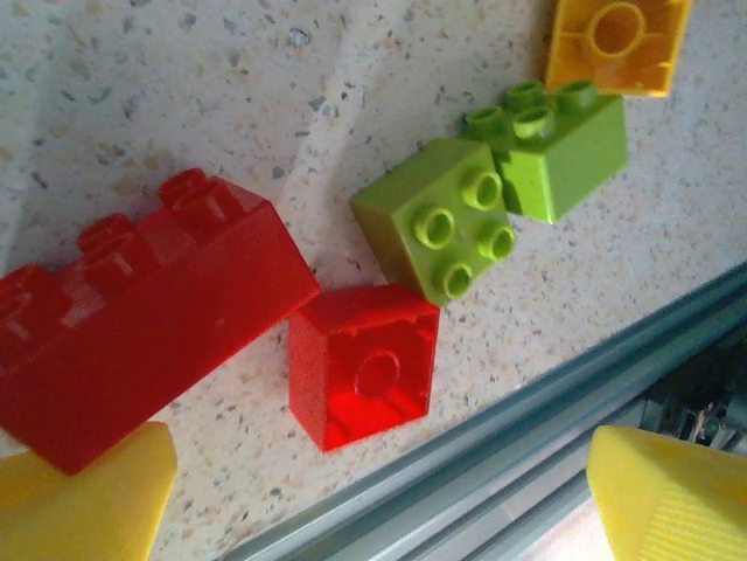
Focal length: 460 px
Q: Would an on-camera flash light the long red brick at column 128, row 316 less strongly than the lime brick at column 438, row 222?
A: No
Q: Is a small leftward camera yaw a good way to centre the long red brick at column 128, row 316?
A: Yes
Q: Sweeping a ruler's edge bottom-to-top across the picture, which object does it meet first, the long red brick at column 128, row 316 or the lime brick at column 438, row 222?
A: The long red brick
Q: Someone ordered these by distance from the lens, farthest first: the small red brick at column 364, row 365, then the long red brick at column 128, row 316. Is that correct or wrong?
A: Correct
